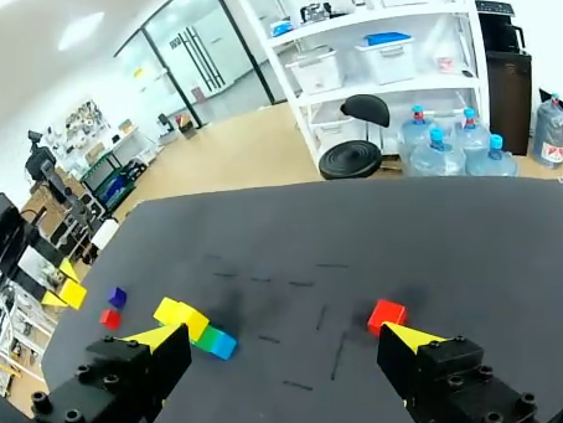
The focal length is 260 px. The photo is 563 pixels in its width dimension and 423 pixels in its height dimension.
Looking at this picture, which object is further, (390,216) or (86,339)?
(86,339)

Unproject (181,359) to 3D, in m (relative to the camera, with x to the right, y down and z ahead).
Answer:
(-0.044, 0.062, 0.093)

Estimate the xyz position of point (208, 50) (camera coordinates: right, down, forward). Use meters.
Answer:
(-1.007, -2.236, 3.019)

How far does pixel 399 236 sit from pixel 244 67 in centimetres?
349.4

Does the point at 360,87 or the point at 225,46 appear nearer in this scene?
the point at 360,87

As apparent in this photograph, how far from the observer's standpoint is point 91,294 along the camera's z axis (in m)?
0.562

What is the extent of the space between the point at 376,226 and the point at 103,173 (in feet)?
14.516

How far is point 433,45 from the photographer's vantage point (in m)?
1.191

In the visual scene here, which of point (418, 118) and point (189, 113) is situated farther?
point (189, 113)

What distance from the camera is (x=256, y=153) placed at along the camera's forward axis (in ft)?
8.205

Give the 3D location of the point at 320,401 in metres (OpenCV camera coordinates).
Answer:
(0.038, 0.193, 0.214)

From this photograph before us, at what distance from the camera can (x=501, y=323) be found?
18.3 centimetres

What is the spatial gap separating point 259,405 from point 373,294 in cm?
18.6

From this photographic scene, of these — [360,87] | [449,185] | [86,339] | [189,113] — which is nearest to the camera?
[449,185]

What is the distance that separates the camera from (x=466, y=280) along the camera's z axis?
0.781 ft

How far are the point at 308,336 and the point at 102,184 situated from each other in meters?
4.274

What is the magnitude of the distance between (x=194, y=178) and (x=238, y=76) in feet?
5.382

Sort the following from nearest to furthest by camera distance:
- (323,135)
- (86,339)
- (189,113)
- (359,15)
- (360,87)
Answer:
1. (86,339)
2. (359,15)
3. (360,87)
4. (323,135)
5. (189,113)

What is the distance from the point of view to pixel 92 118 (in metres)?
3.291

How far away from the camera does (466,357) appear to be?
56 mm

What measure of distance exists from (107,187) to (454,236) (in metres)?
4.153

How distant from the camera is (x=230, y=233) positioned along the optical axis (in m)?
0.483

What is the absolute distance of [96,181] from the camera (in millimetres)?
3401
